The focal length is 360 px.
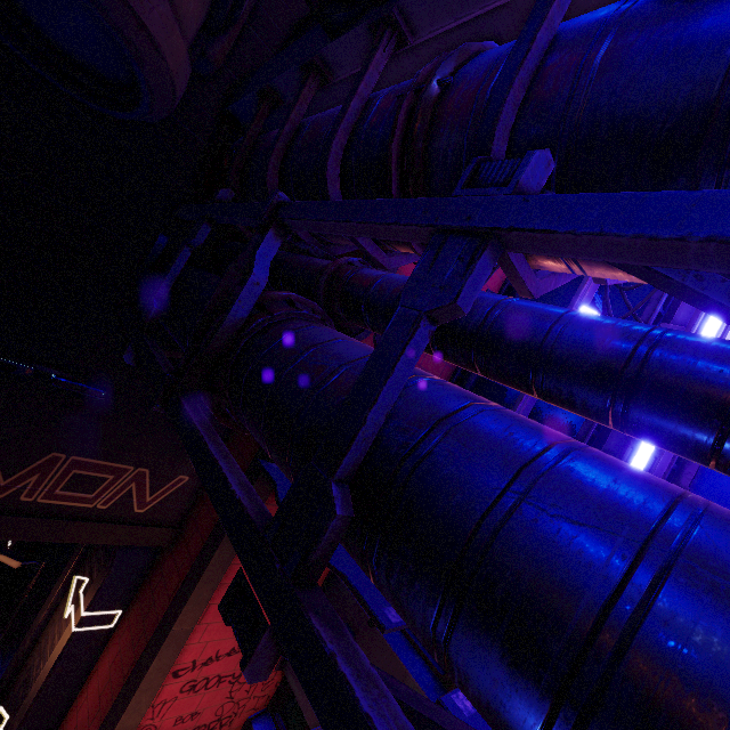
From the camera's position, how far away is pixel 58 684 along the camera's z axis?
875 centimetres

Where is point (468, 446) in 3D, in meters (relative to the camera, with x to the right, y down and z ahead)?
(0.52, 0.41, 1.83)

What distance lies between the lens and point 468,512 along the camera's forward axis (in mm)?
1605

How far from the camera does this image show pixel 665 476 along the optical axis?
668 cm

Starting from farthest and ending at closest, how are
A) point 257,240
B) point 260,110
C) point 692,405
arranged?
point 260,110 → point 257,240 → point 692,405

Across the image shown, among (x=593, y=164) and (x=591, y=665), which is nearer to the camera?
(x=591, y=665)

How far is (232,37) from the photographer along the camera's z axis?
6648 mm

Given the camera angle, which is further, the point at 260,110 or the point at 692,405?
the point at 260,110

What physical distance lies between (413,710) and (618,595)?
126 cm

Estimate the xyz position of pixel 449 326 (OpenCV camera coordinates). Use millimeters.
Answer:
(705, -317, 3029)

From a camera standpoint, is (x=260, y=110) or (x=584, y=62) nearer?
(x=584, y=62)

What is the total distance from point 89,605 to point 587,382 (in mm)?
11515

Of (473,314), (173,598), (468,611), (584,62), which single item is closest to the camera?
(468,611)

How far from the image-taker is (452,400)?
220 centimetres

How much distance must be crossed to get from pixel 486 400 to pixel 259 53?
9.07m

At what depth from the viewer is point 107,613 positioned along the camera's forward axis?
8.88 metres

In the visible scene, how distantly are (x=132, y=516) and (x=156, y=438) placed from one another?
1.87 metres

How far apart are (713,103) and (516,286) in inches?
62.5

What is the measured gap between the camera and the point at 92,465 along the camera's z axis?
24.6 feet

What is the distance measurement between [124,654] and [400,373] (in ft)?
36.3

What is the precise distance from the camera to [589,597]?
1242 millimetres

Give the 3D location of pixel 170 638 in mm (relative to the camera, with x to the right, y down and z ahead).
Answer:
(-3992, 5607, 7492)

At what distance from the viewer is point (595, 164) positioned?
208 cm
